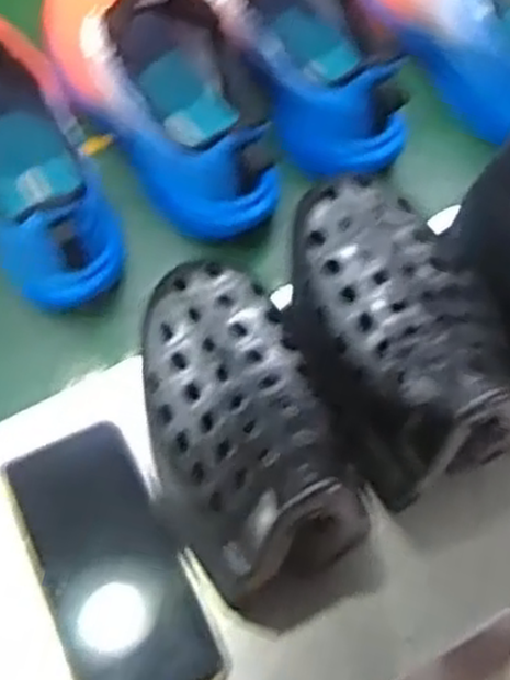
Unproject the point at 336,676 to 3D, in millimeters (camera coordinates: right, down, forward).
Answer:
(48, 192, 514)

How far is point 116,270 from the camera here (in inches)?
23.15

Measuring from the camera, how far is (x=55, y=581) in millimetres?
493

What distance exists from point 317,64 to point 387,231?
280mm

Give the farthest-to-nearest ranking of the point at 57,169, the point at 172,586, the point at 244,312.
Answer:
the point at 57,169
the point at 172,586
the point at 244,312

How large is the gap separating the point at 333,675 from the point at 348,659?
0.039ft

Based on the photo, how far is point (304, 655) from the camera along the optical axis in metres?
0.513

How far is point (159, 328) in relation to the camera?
0.409 metres

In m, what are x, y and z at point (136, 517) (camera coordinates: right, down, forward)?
(-0.065, 0.098, 0.501)

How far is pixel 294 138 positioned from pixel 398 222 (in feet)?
0.672

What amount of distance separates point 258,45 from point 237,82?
3.1cm

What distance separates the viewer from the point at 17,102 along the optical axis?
1.928 ft

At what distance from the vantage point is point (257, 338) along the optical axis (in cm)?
39.9

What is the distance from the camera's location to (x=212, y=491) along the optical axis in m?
0.386

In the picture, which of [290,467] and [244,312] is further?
[244,312]

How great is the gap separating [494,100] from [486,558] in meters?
0.331

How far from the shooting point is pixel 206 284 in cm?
41.0

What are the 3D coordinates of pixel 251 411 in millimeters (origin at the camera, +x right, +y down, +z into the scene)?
(-1, 30, 380)

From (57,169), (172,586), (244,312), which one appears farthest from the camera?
(57,169)

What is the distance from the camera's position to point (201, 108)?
24.02 inches

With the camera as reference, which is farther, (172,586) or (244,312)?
(172,586)

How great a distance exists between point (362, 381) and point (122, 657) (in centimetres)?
21.3

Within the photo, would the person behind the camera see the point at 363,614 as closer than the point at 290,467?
No
